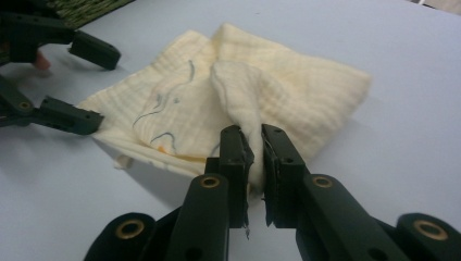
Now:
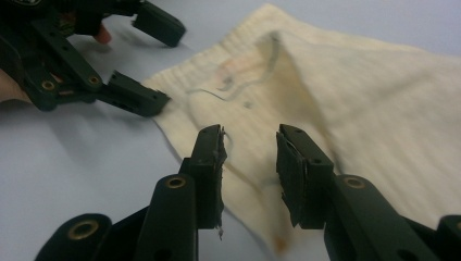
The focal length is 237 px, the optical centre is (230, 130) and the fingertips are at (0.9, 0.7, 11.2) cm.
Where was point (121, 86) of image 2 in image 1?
[53, 109]
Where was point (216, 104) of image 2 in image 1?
[149, 120]
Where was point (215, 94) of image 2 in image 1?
[147, 110]
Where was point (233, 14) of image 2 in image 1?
[162, 39]
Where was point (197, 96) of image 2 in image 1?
[130, 113]
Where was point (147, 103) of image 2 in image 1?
[81, 123]
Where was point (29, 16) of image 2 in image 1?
out of view
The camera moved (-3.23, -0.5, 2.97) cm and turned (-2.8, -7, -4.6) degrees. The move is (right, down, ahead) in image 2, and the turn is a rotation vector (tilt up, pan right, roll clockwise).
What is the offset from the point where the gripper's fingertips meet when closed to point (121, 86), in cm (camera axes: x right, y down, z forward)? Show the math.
In image 1: (53, 109)
Lens distortion: small
Corrected for the turn = (53, 109) rotated by (2.8, 7, 4.6) degrees = (96, 87)
Parallax in x = 96 - 121 = -25 px
Pixels from centre = 96 - 230 = -134 px
Depth = (focal length * move right - pixels from centre * move ahead) / parallax = (237 * (-3.23) - (-134) * 2.97) / (-25) = (-765.51 - (-397.98)) / (-25) = -367.53 / (-25) = 14.7 cm
Right of the camera = (x - centre x) * depth / focal length = (121 - 230) * 14.7 / 237 = -6.8 cm
Down from the camera = (y - centre y) * depth / focal length = (86 - 130) * 14.7 / 237 = -2.7 cm
From the fingertips = (right, down, depth) - fingertips = (-6.8, -2.7, 14.7) - (0.9, 0.7, 11.2) = (-7.7, -3.4, 3.5) cm
Between the fingers? no
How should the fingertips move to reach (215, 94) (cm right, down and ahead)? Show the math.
In image 1: (147, 110)
Lens distortion: small
Corrected for the turn = (147, 110) rotated by (2.8, 7, 4.6) degrees = (180, 94)
Parallax in x = 180 - 215 = -35 px
Pixels from centre = 180 - 230 = -50 px
Depth = (focal length * move right - pixels from centre * move ahead) / parallax = (237 * (-3.23) - (-50) * 2.97) / (-35) = (-765.51 - (-148.5)) / (-35) = -617.01 / (-35) = 17.6 cm
Right of the camera = (x - centre x) * depth / focal length = (215 - 230) * 17.6 / 237 = -1.1 cm
Down from the camera = (y - centre y) * depth / focal length = (94 - 130) * 17.6 / 237 = -2.7 cm
From the fingertips = (right, down, depth) - fingertips = (-1.1, -2.7, 17.6) - (0.9, 0.7, 11.2) = (-2.0, -3.4, 6.4) cm
Between the fingers? no
